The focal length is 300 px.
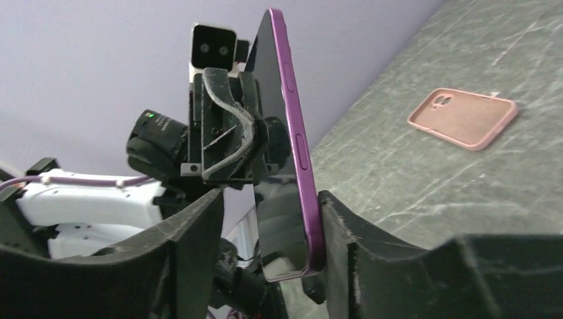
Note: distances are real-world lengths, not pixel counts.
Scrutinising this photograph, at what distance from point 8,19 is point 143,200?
20.14 inches

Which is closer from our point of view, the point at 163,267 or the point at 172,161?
the point at 163,267

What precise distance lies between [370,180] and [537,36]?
30.4 centimetres

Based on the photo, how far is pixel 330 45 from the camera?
2.251ft

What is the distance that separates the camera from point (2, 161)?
643 mm

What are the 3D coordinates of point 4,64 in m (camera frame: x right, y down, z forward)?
(-0.546, -0.186, 0.587)

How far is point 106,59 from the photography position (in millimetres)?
613

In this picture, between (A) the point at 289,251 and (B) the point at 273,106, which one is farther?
(B) the point at 273,106

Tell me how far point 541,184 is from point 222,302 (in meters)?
0.43

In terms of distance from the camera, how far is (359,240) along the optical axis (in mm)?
82

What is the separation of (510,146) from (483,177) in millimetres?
46

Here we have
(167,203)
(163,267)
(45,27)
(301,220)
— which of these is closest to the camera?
(163,267)

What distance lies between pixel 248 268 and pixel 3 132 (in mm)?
587

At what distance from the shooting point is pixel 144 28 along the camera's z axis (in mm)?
606

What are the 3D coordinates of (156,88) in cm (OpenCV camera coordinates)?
(-27.0, -15.4, 64.8)

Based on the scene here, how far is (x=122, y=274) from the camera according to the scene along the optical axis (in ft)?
0.18

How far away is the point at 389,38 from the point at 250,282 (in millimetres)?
615

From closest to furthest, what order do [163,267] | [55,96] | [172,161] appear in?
[163,267] → [172,161] → [55,96]

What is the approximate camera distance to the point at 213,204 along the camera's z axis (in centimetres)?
12.3

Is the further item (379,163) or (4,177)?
(4,177)

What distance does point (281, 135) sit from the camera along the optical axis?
0.15 meters

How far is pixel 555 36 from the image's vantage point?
38.6 centimetres

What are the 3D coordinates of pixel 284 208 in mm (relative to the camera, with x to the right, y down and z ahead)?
(1, 23, 144)
